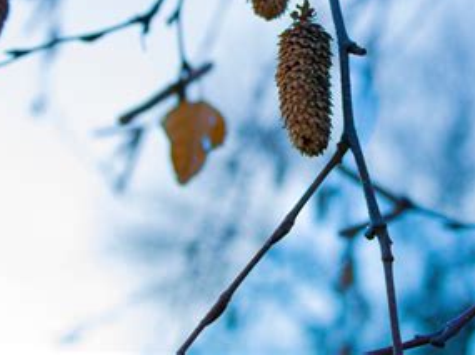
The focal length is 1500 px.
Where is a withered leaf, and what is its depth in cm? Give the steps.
Position in the image: (192, 135)
Edges: (182, 184), (200, 102)
Size in pixels = sqrt((200 - 182)^2 + (184 - 102)^2) = 84 px
True size ≈ 2.2 cm
Distance = focal length * true size / size in pixels = 1500 * 2.2 / 84 = 39.3 cm
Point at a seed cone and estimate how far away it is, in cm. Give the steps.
Position in the image: (305, 82)
Edges: (302, 5), (309, 155)
Size in pixels = sqrt((309 - 302)^2 + (155 - 5)^2) = 150 px
True size ≈ 2.9 cm
Distance = focal length * true size / size in pixels = 1500 * 2.9 / 150 = 29.0 cm
